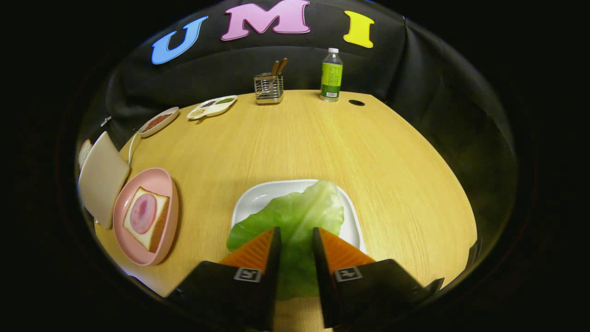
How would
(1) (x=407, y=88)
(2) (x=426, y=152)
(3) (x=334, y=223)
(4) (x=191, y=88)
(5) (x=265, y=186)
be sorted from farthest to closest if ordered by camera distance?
(1) (x=407, y=88)
(4) (x=191, y=88)
(2) (x=426, y=152)
(5) (x=265, y=186)
(3) (x=334, y=223)

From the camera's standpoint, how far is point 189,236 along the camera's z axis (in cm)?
13.6

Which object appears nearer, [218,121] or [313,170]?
[313,170]

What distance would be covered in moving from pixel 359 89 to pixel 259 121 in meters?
0.586

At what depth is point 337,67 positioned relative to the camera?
0.314 m

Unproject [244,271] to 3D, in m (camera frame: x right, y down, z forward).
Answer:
(-0.031, 0.065, 0.063)

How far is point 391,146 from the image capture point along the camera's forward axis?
274 millimetres

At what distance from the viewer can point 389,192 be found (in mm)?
193

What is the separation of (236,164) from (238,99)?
0.411 meters

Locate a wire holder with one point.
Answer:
(268, 87)

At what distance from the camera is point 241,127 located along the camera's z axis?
0.315m

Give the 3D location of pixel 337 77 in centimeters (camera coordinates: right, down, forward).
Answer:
(11.0, -31.2, 34.4)

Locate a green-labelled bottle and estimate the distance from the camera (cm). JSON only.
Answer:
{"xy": [331, 76], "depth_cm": 34.0}

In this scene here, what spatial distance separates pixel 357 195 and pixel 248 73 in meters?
0.637

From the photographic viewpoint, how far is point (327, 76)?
0.344 meters

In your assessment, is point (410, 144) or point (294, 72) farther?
point (294, 72)

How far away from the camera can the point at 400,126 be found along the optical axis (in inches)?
13.50

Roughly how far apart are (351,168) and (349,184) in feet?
0.117

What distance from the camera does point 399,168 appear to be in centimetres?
22.8
